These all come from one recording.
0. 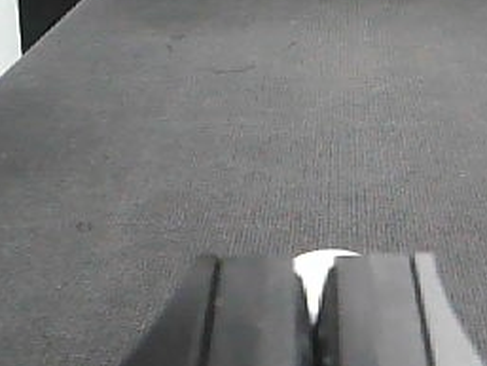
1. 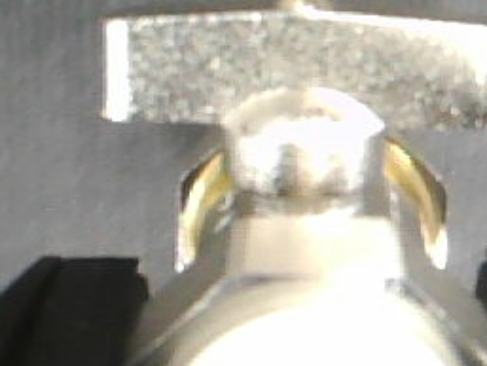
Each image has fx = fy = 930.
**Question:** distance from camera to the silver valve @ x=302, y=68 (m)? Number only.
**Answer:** 0.105

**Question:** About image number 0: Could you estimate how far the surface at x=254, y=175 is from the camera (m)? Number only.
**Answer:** 0.530

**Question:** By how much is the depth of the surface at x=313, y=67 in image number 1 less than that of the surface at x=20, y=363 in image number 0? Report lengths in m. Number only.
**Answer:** 0.274

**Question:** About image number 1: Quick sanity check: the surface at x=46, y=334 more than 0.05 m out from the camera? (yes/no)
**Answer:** Yes.

